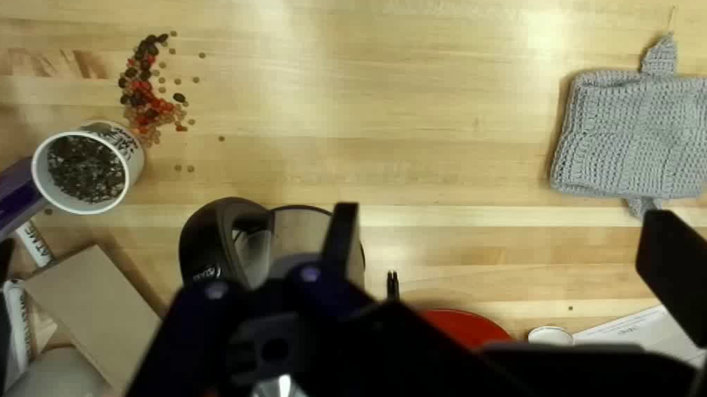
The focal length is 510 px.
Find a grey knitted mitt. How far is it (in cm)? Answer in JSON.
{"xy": [643, 134], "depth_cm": 57.9}
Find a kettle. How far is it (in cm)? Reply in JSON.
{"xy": [300, 228], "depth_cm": 52.8}
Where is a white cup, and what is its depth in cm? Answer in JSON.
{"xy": [130, 151], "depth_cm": 49.9}
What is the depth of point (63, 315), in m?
0.55
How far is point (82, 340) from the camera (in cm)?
56.0
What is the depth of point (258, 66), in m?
0.51
